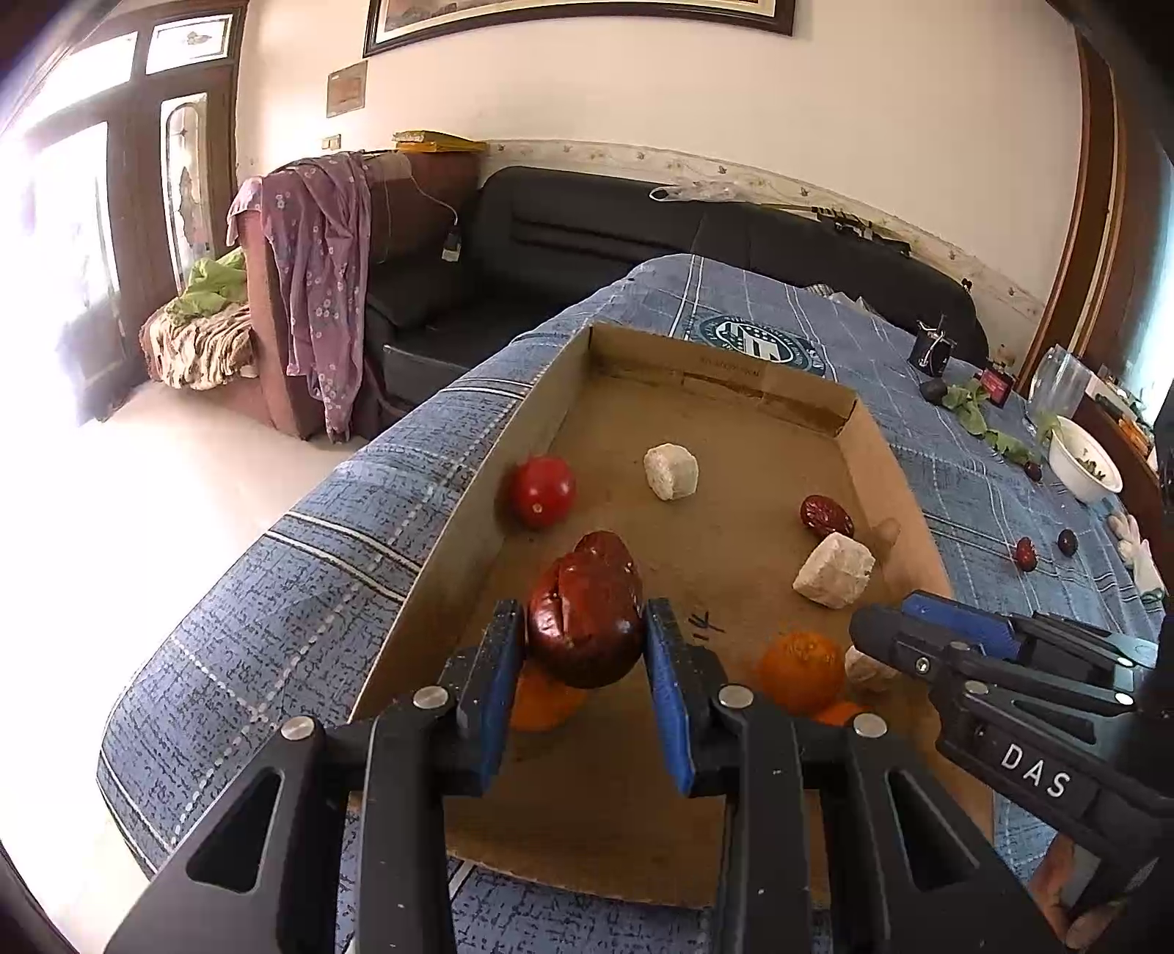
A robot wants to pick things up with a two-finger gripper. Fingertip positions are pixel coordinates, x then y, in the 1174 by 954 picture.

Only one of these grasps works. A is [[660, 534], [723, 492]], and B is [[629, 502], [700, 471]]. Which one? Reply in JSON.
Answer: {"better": "B", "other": "slips"}

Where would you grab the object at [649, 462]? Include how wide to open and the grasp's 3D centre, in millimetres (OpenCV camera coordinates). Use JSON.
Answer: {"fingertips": [[624, 509], [701, 466]], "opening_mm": 58, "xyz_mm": [40, -4, 218]}

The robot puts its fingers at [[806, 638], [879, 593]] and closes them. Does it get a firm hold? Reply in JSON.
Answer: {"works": false, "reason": "slips"}

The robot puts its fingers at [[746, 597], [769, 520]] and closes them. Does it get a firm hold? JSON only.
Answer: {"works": false, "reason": "misses"}

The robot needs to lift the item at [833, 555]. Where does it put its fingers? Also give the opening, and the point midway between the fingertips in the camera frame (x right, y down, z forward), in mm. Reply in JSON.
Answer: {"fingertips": [[778, 568], [860, 623]], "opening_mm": 47, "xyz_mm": [104, 45, 176]}

